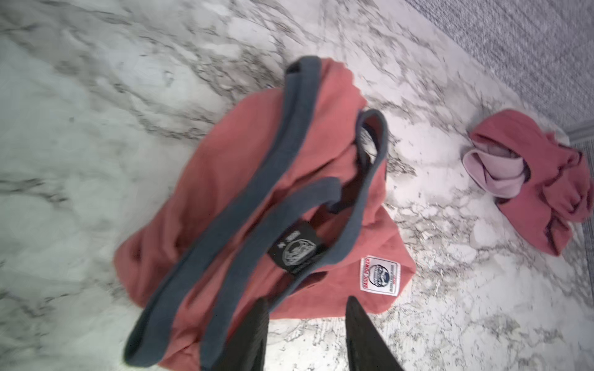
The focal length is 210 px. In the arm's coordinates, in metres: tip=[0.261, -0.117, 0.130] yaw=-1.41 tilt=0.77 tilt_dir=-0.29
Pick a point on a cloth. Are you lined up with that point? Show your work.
Cloth: pixel (260, 130)
Going straight down, the gripper lands at: (266, 280)
Error right in the picture ~ -0.012 m
Error up in the picture ~ 0.109 m
Picture right, in the arm's axes = (cos(yaw), sin(yaw)) = (cos(-1.41), sin(-1.41)) = (0.160, -0.987)
Picture up, in the arm's axes = (-sin(yaw), cos(yaw)) = (0.987, 0.160)
Move = error right * picture right + error up * picture up = -0.012 * (0.160, -0.987) + 0.109 * (0.987, 0.160) = (0.106, 0.029) m
Target = tip + move = (0.261, -0.117) + (0.106, 0.029) = (0.367, -0.088) m
Length of the move = sqrt(0.106**2 + 0.029**2) = 0.110 m
Lined up (within 0.02 m)? 0.110 >= 0.02, so no
